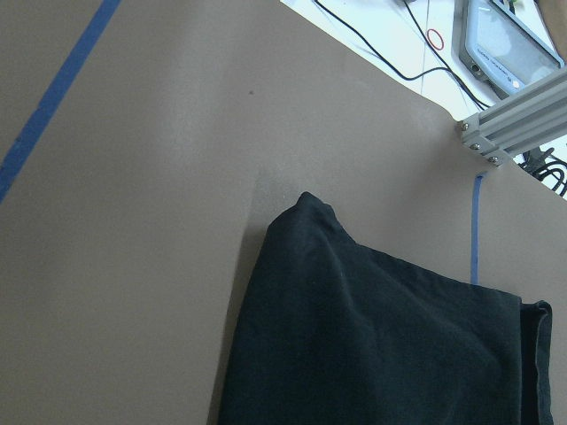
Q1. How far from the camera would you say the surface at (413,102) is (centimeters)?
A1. It's roughly 45.1 cm from the lens.

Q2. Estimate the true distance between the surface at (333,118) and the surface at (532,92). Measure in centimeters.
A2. I get 20.6 cm.

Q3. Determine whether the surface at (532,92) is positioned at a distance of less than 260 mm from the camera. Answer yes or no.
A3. No.

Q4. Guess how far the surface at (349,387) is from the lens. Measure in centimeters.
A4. About 28.3 cm from the camera.

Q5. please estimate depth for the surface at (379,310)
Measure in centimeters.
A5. 32.3 cm.

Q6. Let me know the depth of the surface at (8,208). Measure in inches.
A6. About 9.1 in from the camera.

